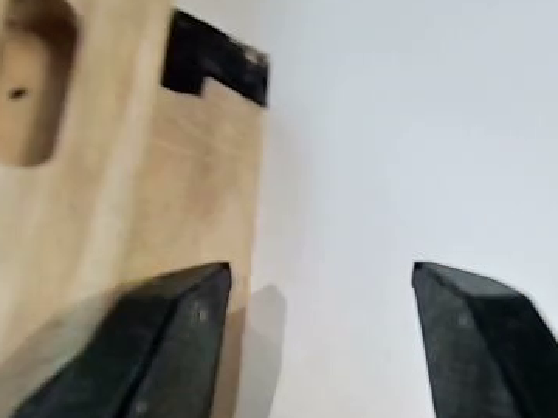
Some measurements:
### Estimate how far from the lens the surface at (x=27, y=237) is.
8.0 centimetres

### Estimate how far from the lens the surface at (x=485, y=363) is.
6.1 centimetres

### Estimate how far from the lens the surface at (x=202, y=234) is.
10.4 centimetres

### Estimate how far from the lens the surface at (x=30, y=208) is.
8.2 centimetres

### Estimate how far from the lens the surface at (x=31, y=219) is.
8.2 centimetres

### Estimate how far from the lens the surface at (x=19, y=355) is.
7.5 centimetres

